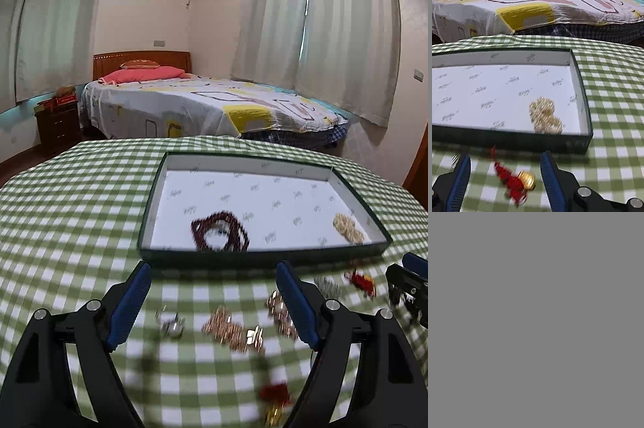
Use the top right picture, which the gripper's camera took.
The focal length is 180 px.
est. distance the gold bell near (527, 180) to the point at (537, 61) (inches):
9.4
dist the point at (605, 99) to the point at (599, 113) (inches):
1.4
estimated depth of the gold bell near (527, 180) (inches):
6.5
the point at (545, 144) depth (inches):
7.1
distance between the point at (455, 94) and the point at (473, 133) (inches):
5.1
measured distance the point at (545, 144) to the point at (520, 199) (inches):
2.3
